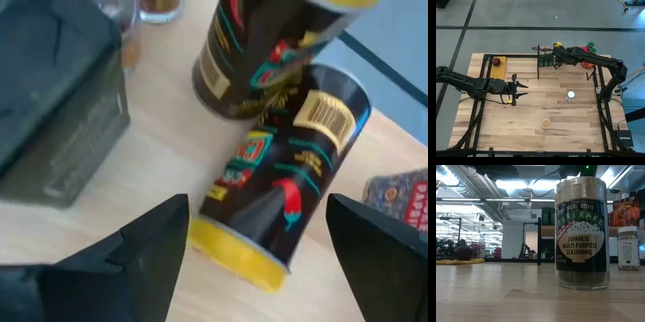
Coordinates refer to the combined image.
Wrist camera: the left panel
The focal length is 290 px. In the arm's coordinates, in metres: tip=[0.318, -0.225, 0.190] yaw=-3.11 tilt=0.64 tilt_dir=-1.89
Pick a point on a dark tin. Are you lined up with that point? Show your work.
Dark tin: pixel (29, 116)
Where the gripper would land if lowered vertically: (252, 212)
Error right in the picture ≈ -0.068 m
Error up in the picture ≈ 0.018 m
Picture right, in the arm's axes = (cos(yaw), sin(yaw)) = (cos(-3.11), sin(-3.11)) = (-1.000, -0.032)
Picture up, in the arm's axes = (-sin(yaw), cos(yaw)) = (0.032, -1.000)
Move = error right × picture right + error up × picture up = -0.068 × (-1.000, -0.032) + 0.018 × (0.032, -1.000) = (0.069, -0.016) m
Target = tip + move = (0.318, -0.225) + (0.069, -0.016) = (0.387, -0.241) m
Length of the move = √(0.069² + (-0.016)²) = 0.071 m
Lined up (within 0.02 m)? 0.071 ≥ 0.02, so no
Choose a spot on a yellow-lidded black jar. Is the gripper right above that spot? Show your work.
Yellow-lidded black jar: pixel (283, 196)
Where the gripper would land if lowered vertically: (252, 212)
Error right in the picture ≈ 0.014 m
Error up in the picture ≈ 0.007 m
Picture right, in the arm's axes = (cos(yaw), sin(yaw)) = (cos(-3.11), sin(-3.11)) = (-1.000, -0.032)
Picture up, in the arm's axes = (-sin(yaw), cos(yaw)) = (0.032, -1.000)
Move = error right × picture right + error up × picture up = 0.014 × (-1.000, -0.032) + 0.007 × (0.032, -1.000) = (-0.014, -0.007) m
Target = tip + move = (0.318, -0.225) + (-0.014, -0.007) = (0.304, -0.232) m
Length of the move = √((-0.014)² + (-0.007)²) = 0.016 m
Lined up (within 0.02 m)? 0.016 < 0.02, so yes
